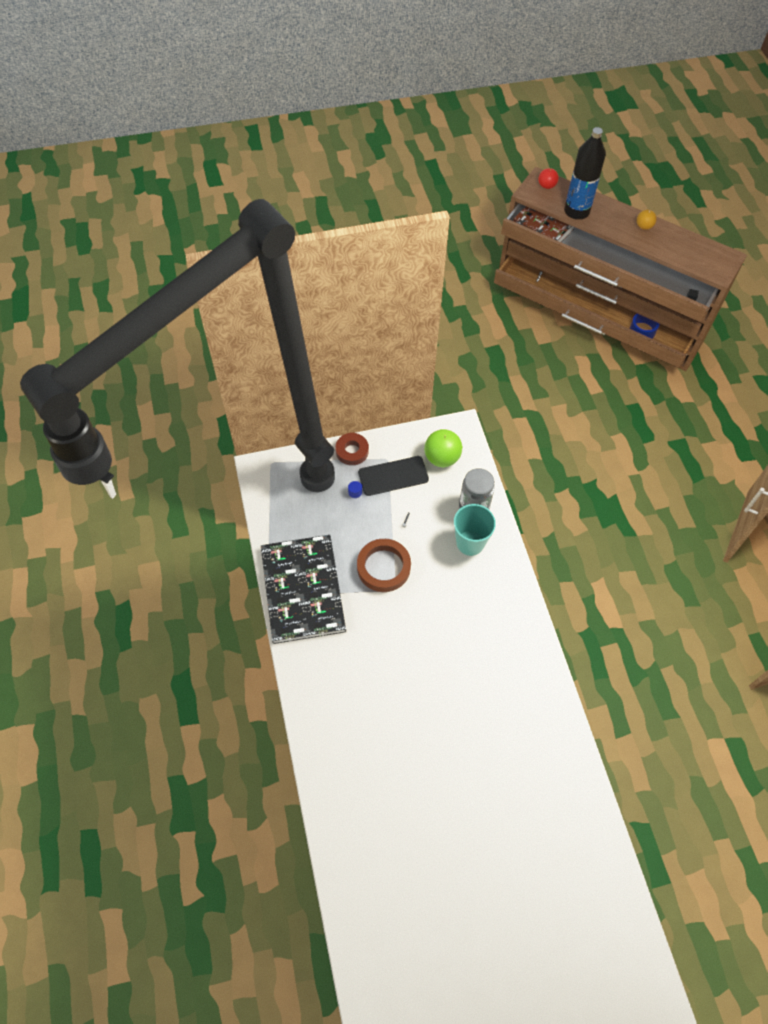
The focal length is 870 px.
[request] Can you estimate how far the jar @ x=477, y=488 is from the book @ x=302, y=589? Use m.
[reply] 0.39 metres.
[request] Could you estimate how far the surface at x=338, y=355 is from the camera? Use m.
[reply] 2.15 metres.
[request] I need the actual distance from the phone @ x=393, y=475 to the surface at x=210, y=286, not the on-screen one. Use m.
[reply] 0.73 metres.
